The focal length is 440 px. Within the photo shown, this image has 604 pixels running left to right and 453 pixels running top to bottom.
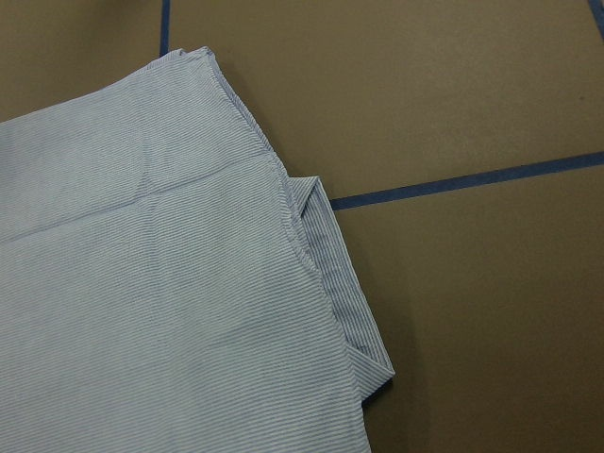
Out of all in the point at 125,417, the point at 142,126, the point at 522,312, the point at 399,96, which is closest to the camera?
the point at 522,312

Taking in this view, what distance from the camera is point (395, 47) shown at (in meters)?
0.389

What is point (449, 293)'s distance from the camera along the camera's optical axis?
30.8 cm

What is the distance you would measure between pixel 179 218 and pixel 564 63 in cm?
33.6

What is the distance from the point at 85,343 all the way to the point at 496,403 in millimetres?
313

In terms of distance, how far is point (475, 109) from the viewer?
1.149ft

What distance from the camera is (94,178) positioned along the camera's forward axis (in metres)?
0.415

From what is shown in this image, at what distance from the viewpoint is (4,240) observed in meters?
0.414

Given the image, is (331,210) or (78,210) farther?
(78,210)

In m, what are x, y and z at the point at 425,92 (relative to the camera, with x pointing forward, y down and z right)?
(0.367, -0.112, 0.102)

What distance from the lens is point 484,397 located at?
0.280 meters

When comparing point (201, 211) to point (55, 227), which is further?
point (55, 227)

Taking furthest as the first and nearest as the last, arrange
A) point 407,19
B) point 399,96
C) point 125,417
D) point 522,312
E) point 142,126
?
point 142,126, point 407,19, point 399,96, point 125,417, point 522,312

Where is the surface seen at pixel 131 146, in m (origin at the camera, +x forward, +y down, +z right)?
(0.418, -0.075, -0.164)

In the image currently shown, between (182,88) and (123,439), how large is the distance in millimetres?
314

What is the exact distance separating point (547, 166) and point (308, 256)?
188 millimetres

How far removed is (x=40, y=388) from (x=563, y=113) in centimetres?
46.7

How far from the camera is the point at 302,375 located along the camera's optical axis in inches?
11.38

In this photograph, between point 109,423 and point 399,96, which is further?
point 399,96

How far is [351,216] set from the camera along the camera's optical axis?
1.140 feet

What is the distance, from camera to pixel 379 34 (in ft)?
1.308

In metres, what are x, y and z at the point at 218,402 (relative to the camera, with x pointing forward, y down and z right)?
(0.296, 0.120, -0.058)

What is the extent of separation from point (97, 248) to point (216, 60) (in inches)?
8.51
